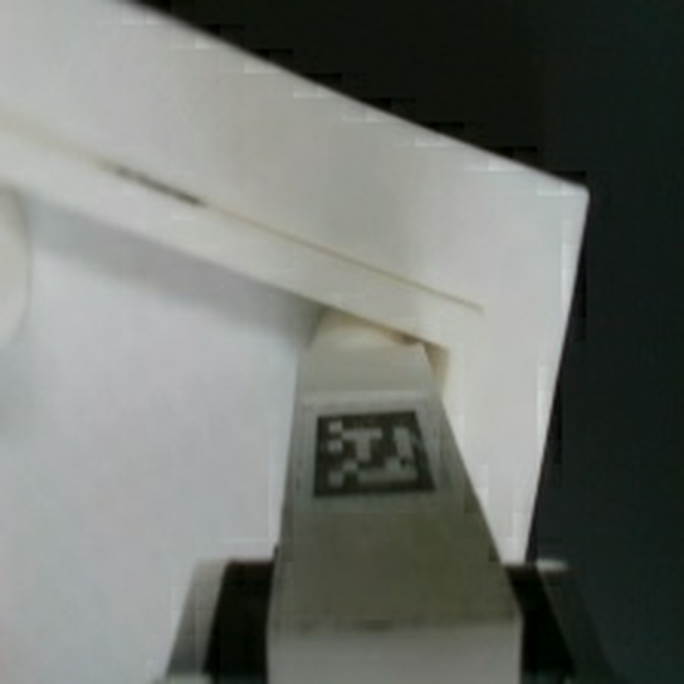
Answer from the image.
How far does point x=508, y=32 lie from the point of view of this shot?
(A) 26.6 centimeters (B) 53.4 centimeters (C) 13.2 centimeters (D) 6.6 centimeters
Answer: C
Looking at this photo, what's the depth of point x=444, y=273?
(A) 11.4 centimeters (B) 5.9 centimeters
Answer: A
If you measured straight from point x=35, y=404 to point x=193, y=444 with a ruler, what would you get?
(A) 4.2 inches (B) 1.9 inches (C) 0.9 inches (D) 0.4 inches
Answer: B
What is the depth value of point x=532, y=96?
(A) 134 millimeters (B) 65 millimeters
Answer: A
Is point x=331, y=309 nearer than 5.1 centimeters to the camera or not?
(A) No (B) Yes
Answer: A
